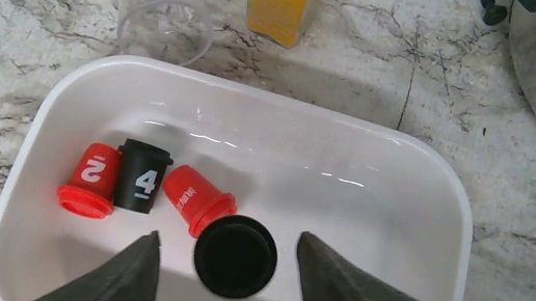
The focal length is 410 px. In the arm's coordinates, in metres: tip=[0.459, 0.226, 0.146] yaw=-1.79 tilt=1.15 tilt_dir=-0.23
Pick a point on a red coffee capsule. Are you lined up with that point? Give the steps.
Red coffee capsule: at (85, 196)
Going straight down, the gripper lands at: (222, 275)
Offset right in the picture ≈ -0.082 m
Offset up in the picture ≈ 0.043 m
Picture right, in the arm's axes = (cos(yaw), sin(yaw)) = (cos(-1.79), sin(-1.79)) = (-0.217, -0.976)
Picture up, in the arm's axes = (-sin(yaw), cos(yaw)) = (0.976, -0.217)
Move = offset right × picture right + offset up × picture up = -0.082 × (-0.217, -0.976) + 0.043 × (0.976, -0.217) = (0.060, 0.071) m
Goal = tip + move = (0.459, 0.226) + (0.060, 0.071) = (0.519, 0.297) m
Distance to move = √(0.060² + 0.071²) = 0.093 m
Lined up (within 0.02 m)? 0.093 ≥ 0.02, so no
